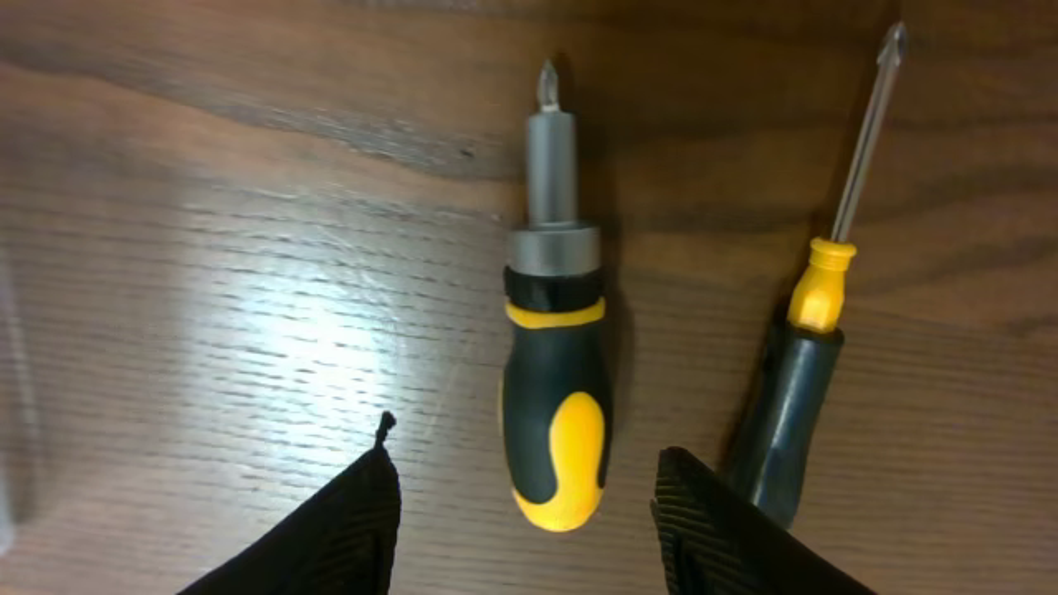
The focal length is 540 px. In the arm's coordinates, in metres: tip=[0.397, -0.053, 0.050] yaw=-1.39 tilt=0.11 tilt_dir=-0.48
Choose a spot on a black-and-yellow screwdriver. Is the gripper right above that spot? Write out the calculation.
Black-and-yellow screwdriver: pixel (556, 404)
Spot straight below the gripper: (513, 383)
Offset right in the image ≈ 0.011 m
Offset up in the image ≈ -0.003 m
Image right, in the arm's axes = (cos(yaw), sin(yaw)) = (cos(-1.39), sin(-1.39)) = (0.180, -0.984)
Image up, in the arm's axes = (-sin(yaw), cos(yaw)) = (0.984, 0.180)
Move = offset right × image right + offset up × image up = 0.011 × (0.180, -0.984) + (-0.003) × (0.984, 0.180) = (-0.001, -0.011) m
Goal = tip + move = (0.397, -0.053) + (-0.001, -0.011) = (0.396, -0.064) m
Length of the move = √((-0.001)² + (-0.011)²) = 0.011 m
Lined up (within 0.02 m)? 0.011 < 0.02, so yes
